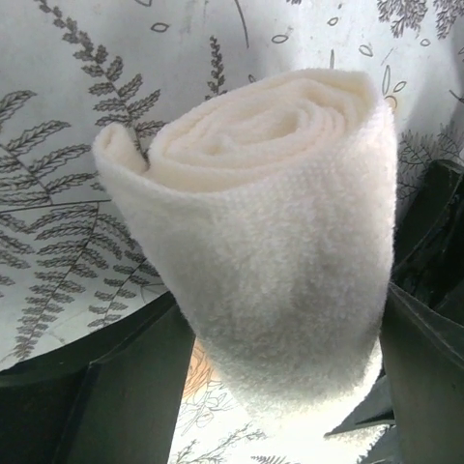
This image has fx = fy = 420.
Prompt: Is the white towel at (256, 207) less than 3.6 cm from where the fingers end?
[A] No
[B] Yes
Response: [A] No

